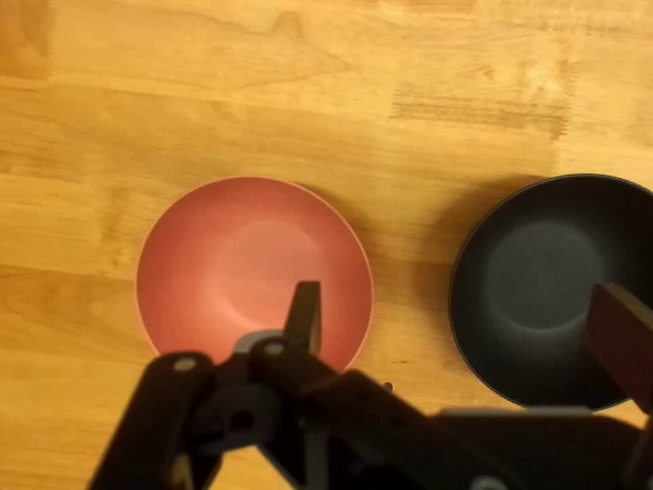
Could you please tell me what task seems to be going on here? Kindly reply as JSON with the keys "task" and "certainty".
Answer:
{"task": "moving a gripper over bowls, perhaps to pick up or place something", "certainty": "low"}
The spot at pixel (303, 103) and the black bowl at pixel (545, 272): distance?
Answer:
9.2 inches
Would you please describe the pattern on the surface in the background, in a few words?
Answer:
Light brown wood grain
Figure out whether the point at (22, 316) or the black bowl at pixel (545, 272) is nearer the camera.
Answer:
The black bowl at pixel (545, 272)
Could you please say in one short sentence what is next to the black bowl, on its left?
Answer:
A pinkish-red bowl is to the left of the black bowl.
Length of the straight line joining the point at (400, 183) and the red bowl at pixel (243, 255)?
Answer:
5.6 inches
